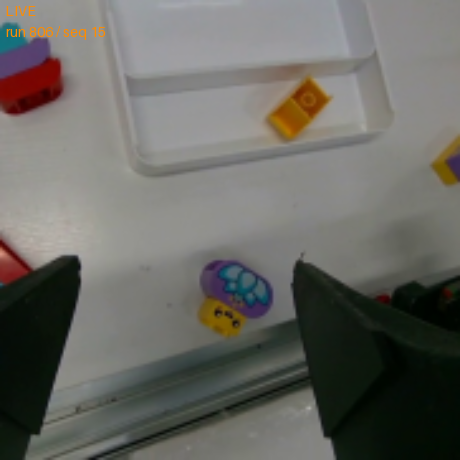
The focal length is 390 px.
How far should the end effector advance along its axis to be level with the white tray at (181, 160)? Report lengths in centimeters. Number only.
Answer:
17.2
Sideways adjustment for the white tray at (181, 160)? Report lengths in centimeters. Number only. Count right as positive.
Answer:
-1.1
